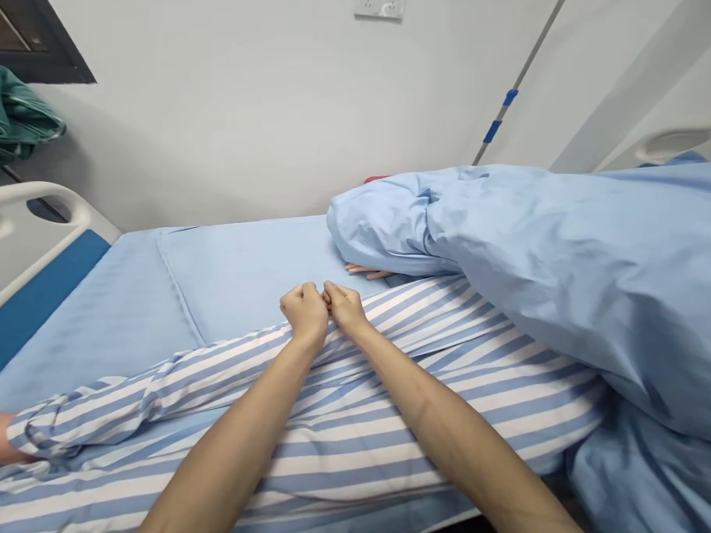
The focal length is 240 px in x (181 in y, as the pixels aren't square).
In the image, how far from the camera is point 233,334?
467mm

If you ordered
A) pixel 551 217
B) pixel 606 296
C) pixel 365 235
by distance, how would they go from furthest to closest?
pixel 365 235 → pixel 551 217 → pixel 606 296

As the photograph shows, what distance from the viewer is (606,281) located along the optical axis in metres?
0.267

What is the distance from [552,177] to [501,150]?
1039mm

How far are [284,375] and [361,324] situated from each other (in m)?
0.131

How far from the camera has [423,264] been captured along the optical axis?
0.509 m

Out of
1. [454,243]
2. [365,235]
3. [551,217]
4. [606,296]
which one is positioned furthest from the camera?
[365,235]

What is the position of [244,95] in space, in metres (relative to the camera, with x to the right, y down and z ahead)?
(-0.597, -1.212, 1.225)

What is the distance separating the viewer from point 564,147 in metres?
1.038

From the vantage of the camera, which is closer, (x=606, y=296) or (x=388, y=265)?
(x=606, y=296)

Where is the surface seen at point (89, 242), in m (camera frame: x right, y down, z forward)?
(-0.732, -0.087, 0.593)

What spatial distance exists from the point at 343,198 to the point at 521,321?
45.5 centimetres

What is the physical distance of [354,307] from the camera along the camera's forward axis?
0.355m

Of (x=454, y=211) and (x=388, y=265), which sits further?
(x=388, y=265)

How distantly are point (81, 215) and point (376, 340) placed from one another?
34.54 inches

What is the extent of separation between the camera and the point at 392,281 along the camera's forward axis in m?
0.640

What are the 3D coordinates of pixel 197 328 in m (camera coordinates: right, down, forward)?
(-0.324, 0.168, 0.468)

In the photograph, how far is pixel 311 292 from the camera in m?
0.337

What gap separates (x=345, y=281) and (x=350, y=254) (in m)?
0.097

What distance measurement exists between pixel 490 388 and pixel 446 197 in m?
0.380

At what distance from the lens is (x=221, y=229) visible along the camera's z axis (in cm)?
77.9

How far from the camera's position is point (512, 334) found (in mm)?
417
